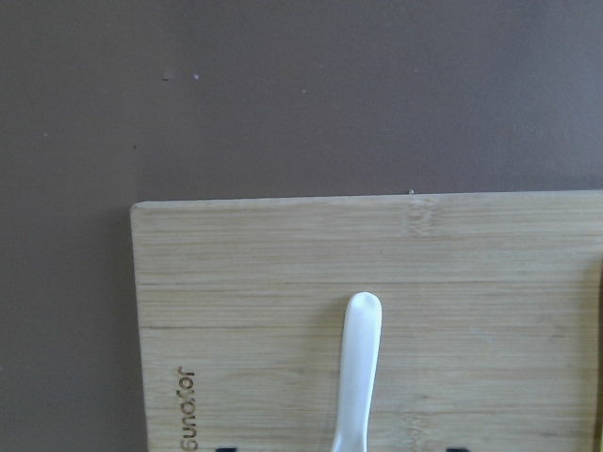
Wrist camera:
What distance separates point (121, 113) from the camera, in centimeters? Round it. approx. 23 cm
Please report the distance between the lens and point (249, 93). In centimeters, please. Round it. approx. 22 cm
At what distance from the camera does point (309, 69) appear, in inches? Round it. approx. 9 in
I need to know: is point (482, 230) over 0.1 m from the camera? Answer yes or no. yes
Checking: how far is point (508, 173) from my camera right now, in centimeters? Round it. approx. 22 cm
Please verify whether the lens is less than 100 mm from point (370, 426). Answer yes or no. no
